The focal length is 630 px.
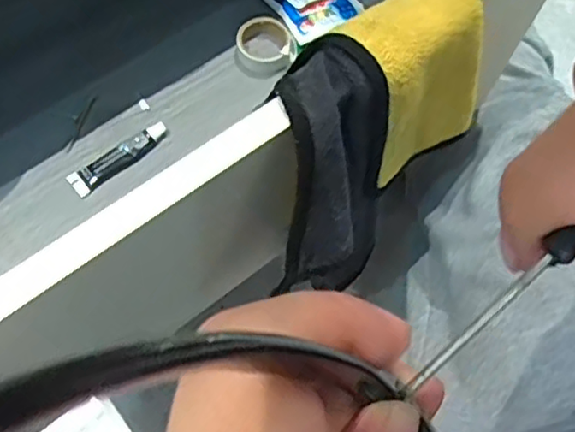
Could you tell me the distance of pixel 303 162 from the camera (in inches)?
13.18

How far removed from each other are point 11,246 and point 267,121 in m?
0.26

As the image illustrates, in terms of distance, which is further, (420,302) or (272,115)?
(420,302)

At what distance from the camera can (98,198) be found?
0.49 m

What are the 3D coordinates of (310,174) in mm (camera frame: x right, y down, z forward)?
(12, -23, 344)

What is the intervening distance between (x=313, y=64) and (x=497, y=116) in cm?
29.6

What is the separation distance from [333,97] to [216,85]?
0.24 metres

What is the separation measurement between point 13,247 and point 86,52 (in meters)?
0.19

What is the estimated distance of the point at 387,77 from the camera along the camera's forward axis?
13.09 inches

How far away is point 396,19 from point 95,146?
283 millimetres

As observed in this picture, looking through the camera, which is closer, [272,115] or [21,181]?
[272,115]

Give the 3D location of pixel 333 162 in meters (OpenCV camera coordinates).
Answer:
(0.025, -0.030, 0.347)

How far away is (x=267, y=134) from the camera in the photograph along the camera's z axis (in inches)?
12.67

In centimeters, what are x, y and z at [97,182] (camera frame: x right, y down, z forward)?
(-15.1, -2.6, 49.5)

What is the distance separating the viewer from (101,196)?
19.45 inches

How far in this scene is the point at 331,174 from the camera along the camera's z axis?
35.6 cm

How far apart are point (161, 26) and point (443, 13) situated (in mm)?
316

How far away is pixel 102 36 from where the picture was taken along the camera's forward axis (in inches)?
21.91

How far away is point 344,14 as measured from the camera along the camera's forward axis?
565mm

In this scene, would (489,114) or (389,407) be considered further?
(489,114)

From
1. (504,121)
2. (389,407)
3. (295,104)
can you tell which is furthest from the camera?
(504,121)

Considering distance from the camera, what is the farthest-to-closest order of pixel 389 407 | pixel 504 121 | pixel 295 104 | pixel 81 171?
pixel 504 121, pixel 81 171, pixel 295 104, pixel 389 407

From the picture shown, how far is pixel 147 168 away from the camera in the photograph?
1.650 feet
